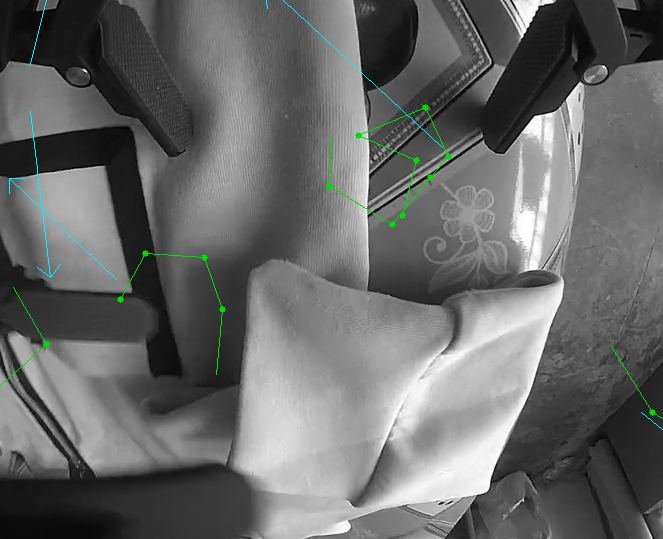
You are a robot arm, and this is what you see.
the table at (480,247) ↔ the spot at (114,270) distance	6.1 inches
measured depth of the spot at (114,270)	5.6 inches
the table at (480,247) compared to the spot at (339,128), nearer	The spot at (339,128)
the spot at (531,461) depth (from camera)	40.8 inches
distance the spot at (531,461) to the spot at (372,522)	44.1 inches
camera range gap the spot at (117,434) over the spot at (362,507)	2.6 inches
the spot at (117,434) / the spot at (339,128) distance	10.3 inches
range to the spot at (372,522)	10.7 inches
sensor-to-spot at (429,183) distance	4.8 inches
